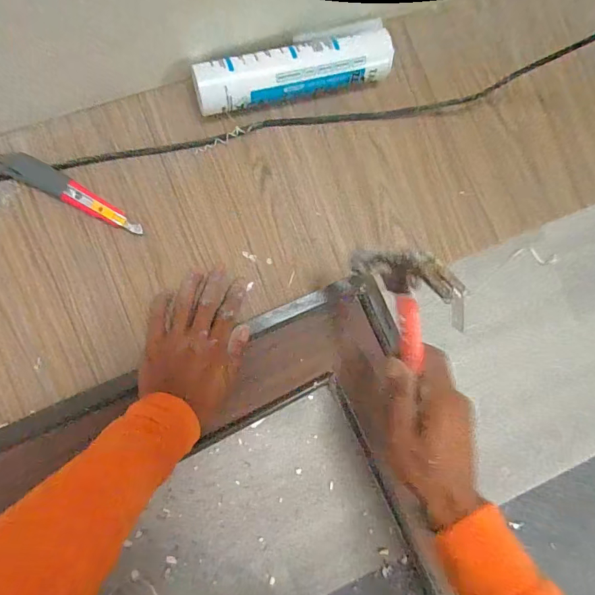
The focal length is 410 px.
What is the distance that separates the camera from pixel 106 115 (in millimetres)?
442

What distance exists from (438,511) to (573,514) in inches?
14.09

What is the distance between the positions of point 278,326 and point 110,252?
19.9 cm

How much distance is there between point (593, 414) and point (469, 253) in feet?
0.90

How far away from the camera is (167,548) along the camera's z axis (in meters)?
0.43

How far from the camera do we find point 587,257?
541 mm

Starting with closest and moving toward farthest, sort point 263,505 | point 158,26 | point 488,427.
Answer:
point 158,26 → point 263,505 → point 488,427

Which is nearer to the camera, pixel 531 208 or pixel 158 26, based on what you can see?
pixel 158 26

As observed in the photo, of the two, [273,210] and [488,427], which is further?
[488,427]

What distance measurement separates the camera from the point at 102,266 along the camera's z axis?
0.44m

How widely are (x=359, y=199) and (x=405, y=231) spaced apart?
0.07 meters

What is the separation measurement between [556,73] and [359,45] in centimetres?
30.2

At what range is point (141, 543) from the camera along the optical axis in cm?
43.3

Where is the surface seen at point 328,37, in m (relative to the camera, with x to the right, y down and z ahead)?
(0.031, -0.272, 0.446)

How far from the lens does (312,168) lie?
0.49 m

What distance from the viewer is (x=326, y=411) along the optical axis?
0.47 meters

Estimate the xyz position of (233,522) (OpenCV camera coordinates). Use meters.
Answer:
(-0.073, 0.257, 0.454)

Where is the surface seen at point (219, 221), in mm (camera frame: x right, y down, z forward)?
(-89, -85, 464)

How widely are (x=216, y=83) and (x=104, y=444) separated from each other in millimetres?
361

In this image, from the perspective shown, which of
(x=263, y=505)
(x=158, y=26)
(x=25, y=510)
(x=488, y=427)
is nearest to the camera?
(x=25, y=510)

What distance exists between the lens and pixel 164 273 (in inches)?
17.70

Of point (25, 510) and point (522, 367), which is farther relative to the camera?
point (522, 367)

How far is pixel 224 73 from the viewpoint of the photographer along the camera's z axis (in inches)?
16.72
